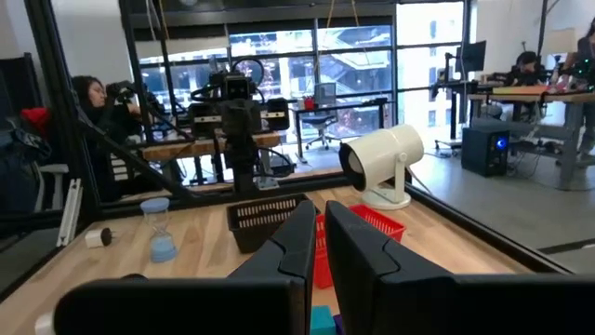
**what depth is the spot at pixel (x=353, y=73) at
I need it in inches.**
Around 172.8 inches.

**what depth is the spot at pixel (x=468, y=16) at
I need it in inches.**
Around 171.7 inches.

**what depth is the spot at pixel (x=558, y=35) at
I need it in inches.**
Around 102.2 inches.

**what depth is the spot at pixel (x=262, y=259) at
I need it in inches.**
Around 2.5 inches.

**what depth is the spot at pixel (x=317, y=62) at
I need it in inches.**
Around 167.9 inches.

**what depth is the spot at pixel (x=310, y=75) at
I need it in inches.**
Around 169.3 inches.

